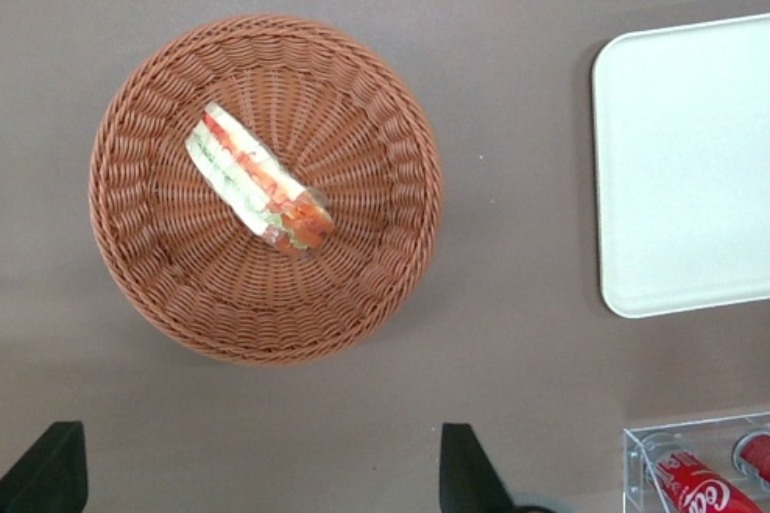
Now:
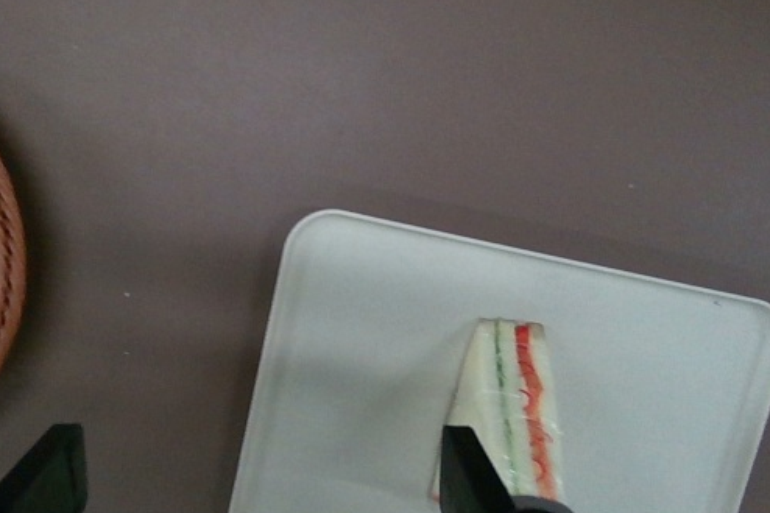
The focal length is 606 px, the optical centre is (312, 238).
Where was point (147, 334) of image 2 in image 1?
[503, 181]
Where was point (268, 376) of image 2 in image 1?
[602, 181]
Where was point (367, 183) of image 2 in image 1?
[637, 6]
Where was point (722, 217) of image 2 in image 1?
out of view
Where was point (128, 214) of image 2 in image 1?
[466, 95]
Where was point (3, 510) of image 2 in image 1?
on the gripper
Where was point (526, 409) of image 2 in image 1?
out of view
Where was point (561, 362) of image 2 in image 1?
out of view
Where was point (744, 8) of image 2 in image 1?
out of view
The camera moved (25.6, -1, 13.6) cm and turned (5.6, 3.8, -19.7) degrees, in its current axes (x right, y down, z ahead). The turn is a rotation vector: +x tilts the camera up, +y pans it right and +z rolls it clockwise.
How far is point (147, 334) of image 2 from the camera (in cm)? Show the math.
Same point in image 1: (503, 181)
Lens distortion: small
Without the rotation = (503, 181) rotated by (-5.6, -3.8, 19.7) degrees = (458, 299)
Parallax in x = 458 - 147 = 311 px
Pixels from centre = 458 - 312 = 146 px
Depth = (focal length × move right - pixels from centre × move ahead) / parallax = (606 × 25.6 - 146 × 13.6) / 311 = (15513.6 - 1985.6) / 311 = 13528 / 311 = 43.5 cm
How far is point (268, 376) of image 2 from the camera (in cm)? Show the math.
Same point in image 1: (602, 181)
Lens distortion: small
Without the rotation = (602, 181) rotated by (-5.6, -3.8, 19.7) degrees = (548, 332)
Parallax in x = 548 - 268 = 280 px
Pixels from centre = 548 - 312 = 236 px
Depth = (focal length × move right - pixels from centre × move ahead) / parallax = (606 × 25.6 - 236 × 13.6) / 280 = (15513.6 - 3209.6) / 280 = 12304 / 280 = 43.9 cm
